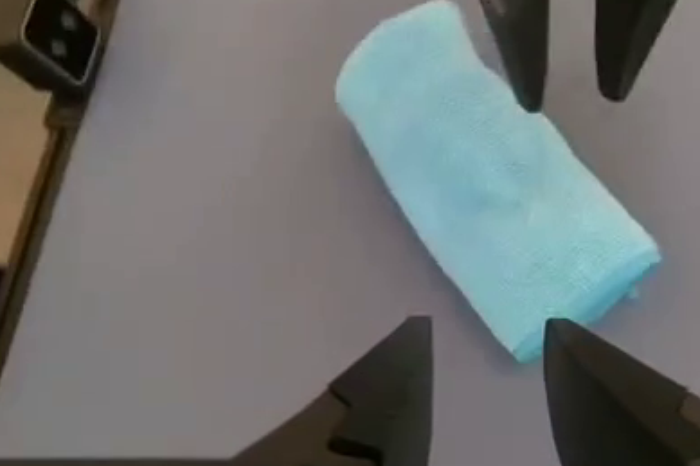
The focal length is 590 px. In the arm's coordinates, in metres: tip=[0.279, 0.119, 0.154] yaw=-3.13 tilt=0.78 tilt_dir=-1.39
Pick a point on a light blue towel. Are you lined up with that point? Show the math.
Light blue towel: pixel (531, 238)
Going straight down, the gripper lands at: (514, 429)
Offset right in the picture ≈ 0.013 m
Offset up in the picture ≈ 0.068 m
Picture right, in the arm's axes = (cos(yaw), sin(yaw)) = (cos(-3.13), sin(-3.13)) = (-1.000, -0.012)
Picture up, in the arm's axes = (-sin(yaw), cos(yaw)) = (0.012, -1.000)
Move = offset right × picture right + offset up × picture up = 0.013 × (-1.000, -0.012) + 0.068 × (0.012, -1.000) = (-0.012, -0.068) m
Goal = tip + move = (0.279, 0.119) + (-0.012, -0.068) = (0.267, 0.051) m
Distance to move = √((-0.012)² + (-0.068)²) = 0.069 m
Lined up (within 0.02 m)? 0.069 ≥ 0.02, so no
